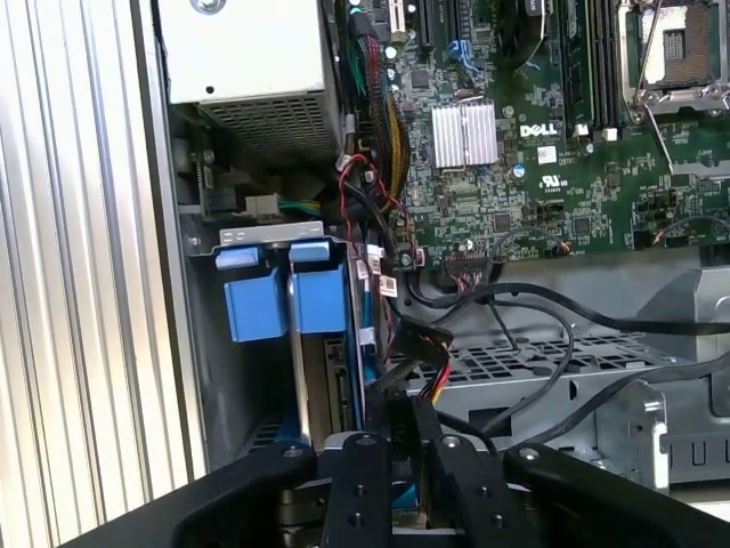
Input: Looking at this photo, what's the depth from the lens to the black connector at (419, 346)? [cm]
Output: 19.3cm from the camera.
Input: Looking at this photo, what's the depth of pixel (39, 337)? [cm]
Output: 35.1cm from the camera.
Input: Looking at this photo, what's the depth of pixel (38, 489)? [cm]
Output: 36.0cm from the camera.
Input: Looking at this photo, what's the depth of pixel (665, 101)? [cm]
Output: 31.2cm from the camera.
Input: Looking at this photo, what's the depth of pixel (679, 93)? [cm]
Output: 31.2cm from the camera.
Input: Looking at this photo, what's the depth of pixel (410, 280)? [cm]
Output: 32.8cm from the camera.
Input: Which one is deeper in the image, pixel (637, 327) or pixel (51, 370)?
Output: I think pixel (51, 370).
